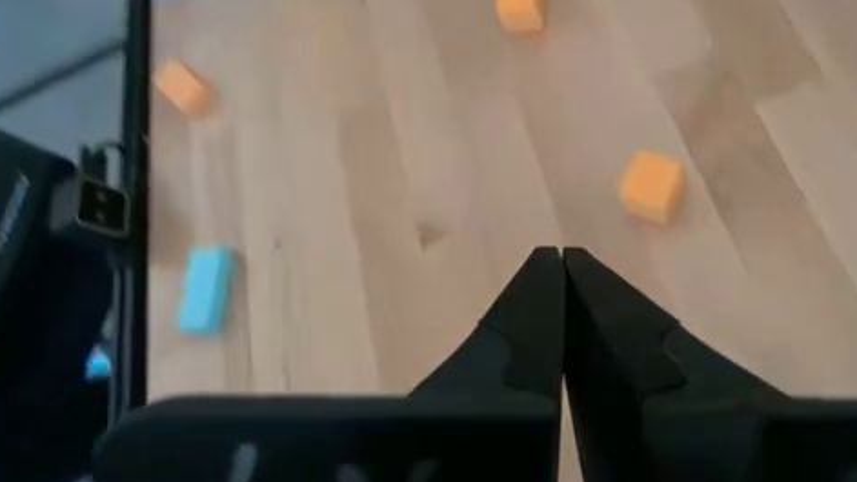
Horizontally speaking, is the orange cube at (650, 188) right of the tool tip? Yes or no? Yes
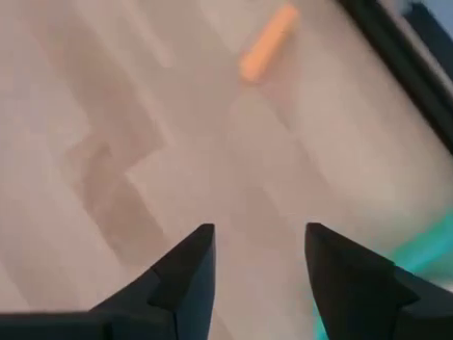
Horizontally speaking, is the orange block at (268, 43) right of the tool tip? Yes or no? Yes
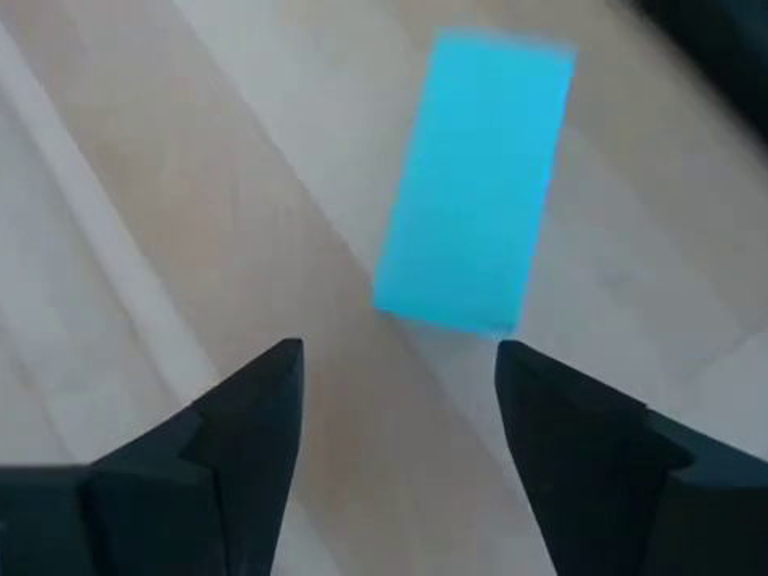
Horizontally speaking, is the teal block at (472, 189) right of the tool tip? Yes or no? Yes
